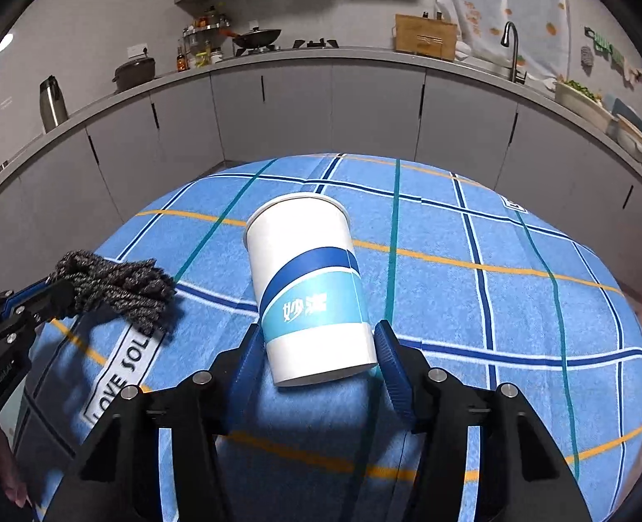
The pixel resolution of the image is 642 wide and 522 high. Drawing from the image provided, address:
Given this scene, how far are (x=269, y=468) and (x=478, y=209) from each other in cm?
29.3

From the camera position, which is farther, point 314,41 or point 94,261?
point 314,41

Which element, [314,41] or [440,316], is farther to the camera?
[314,41]

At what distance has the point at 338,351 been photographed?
9.4cm

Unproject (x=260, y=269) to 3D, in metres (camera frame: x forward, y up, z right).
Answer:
(0.117, -0.004, -0.028)

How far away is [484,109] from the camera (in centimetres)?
78.9

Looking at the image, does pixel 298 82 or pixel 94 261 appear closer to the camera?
pixel 94 261

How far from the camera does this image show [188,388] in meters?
0.07

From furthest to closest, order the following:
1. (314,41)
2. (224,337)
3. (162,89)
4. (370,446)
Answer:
(314,41)
(162,89)
(224,337)
(370,446)

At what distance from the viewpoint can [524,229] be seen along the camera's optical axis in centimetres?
21.4

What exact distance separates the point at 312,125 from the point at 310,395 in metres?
1.34

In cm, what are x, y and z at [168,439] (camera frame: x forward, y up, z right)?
(9.9, -9.9, -8.4)

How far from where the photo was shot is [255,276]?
0.394 ft

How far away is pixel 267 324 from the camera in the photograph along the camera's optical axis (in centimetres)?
10.5

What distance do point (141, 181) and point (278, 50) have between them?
1.06 meters

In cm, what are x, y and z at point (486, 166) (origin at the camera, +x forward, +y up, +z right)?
(95.7, 43.4, 76.5)

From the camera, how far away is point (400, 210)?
23.9cm

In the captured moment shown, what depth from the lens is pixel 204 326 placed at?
15.4cm

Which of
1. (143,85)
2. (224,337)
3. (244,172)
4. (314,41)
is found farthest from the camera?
(314,41)

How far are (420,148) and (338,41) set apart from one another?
973 mm

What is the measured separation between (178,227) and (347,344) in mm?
200

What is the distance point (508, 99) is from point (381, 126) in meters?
0.62

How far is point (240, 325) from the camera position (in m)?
0.15
